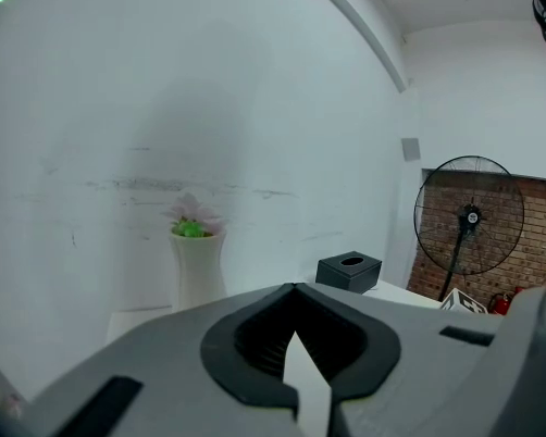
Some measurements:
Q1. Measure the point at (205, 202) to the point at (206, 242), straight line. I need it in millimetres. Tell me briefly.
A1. It's about 203 mm.

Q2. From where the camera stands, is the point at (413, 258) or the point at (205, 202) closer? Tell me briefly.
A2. The point at (205, 202) is nearer the lens.

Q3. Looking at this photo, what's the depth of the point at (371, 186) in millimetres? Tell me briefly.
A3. Looks like 806 mm.

